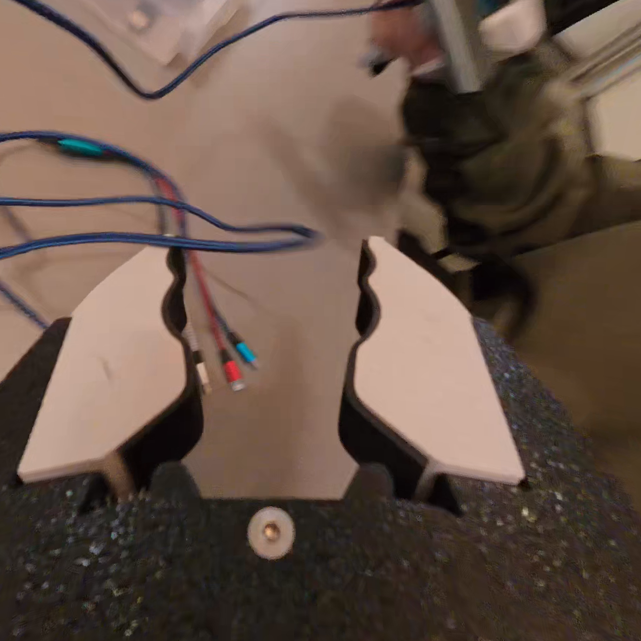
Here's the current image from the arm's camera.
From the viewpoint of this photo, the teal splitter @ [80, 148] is 22.0 cm away.
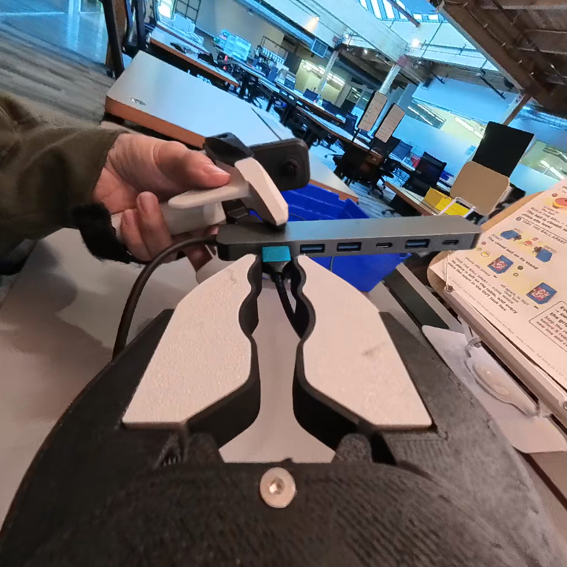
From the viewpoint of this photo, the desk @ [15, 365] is 21.3 cm away.
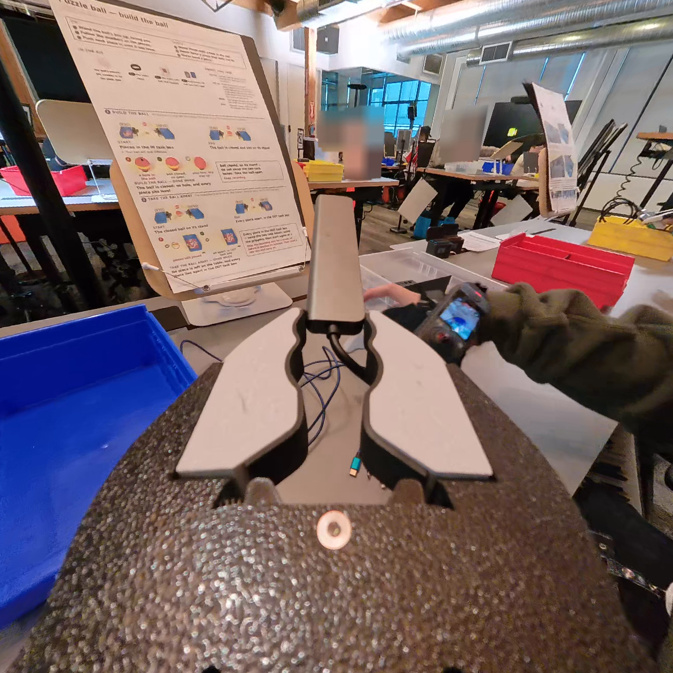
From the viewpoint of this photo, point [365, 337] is 12.0 cm away.
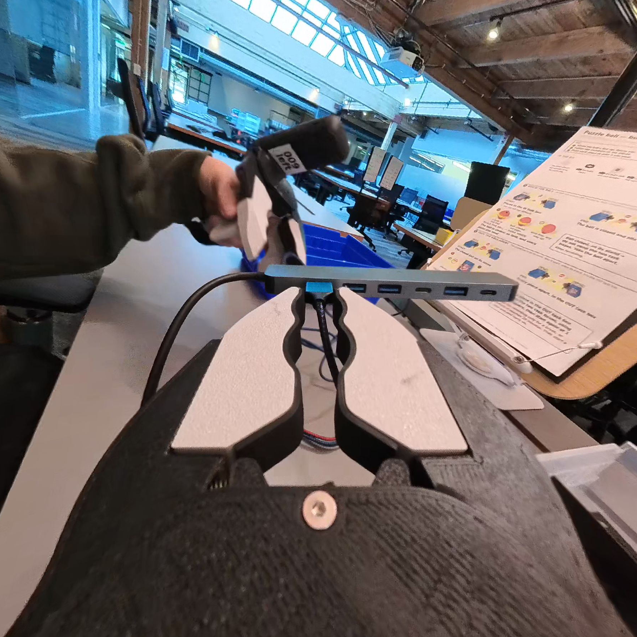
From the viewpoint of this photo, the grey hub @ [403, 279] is 15.1 cm away.
